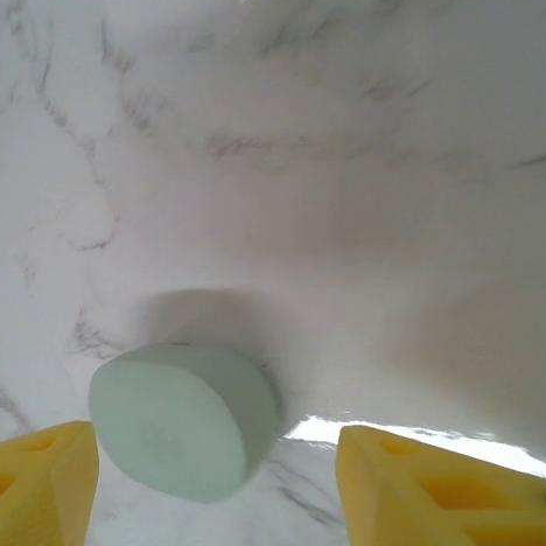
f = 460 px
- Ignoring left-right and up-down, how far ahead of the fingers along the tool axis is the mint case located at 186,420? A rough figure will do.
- 1 inch
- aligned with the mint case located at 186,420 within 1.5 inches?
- yes
